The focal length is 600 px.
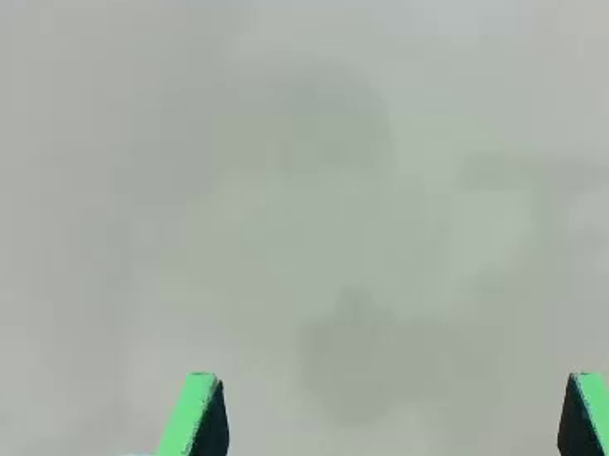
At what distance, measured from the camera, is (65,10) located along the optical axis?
269 millimetres

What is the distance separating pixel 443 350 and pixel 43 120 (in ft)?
0.695

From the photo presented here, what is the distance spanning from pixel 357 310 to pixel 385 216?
0.143 feet

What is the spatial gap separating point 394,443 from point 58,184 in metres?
0.189

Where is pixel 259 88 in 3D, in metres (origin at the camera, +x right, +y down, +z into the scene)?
(-0.021, -0.063, 0.269)

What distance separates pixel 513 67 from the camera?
0.914ft

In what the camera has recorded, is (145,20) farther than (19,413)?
Yes

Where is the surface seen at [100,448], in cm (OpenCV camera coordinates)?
(-9.2, 9.6, 24.5)

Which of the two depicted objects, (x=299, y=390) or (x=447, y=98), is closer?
(x=299, y=390)

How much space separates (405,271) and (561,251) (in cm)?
7.8

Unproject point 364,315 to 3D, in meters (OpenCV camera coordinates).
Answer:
(0.026, 0.038, 0.259)

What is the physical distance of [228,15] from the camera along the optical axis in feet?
0.895

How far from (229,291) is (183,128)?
75mm

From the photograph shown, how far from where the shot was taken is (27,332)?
24.9cm

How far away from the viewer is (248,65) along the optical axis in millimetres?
270

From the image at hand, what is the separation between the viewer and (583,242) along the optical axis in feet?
0.883

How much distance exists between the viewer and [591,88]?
0.280 metres

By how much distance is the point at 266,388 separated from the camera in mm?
252

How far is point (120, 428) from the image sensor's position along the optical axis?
247 mm

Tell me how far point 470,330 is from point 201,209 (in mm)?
131
